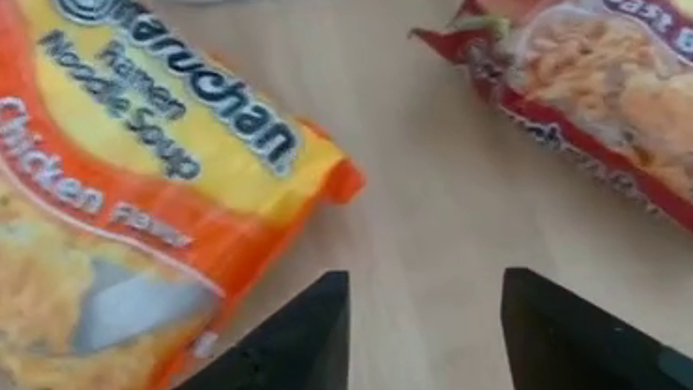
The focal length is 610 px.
For the fingers to point straight at the orange chicken packet seen at 83,167, how much horizontal and vertical travel is needed? Translate 8.8 cm to the left and 0.3 cm up.
tool tip to the red roast beef packet seen at 663,55, distance please Roughly 12.1 cm.
how far ahead of the gripper tips is the orange chicken packet seen at 83,167 along its axis Approximately 6.1 cm.
